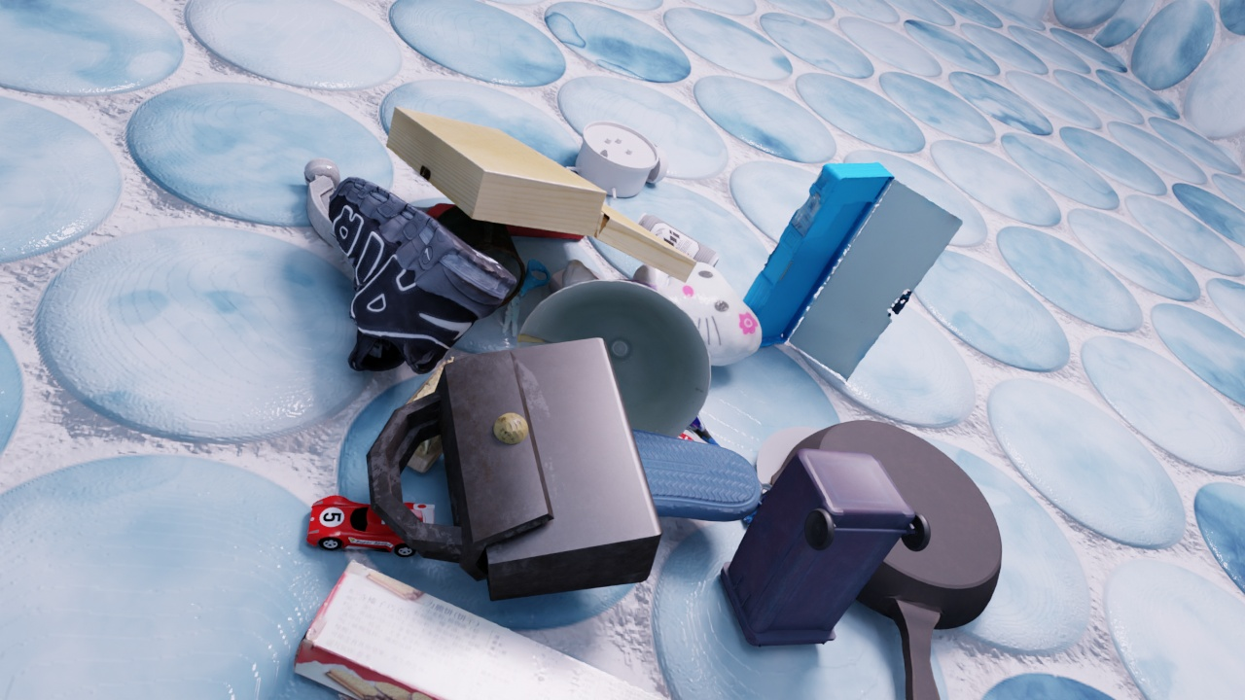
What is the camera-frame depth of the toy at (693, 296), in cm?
94.0
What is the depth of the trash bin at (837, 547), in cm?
71.5
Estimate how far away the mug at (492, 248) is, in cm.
89.7
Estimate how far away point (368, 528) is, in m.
0.663
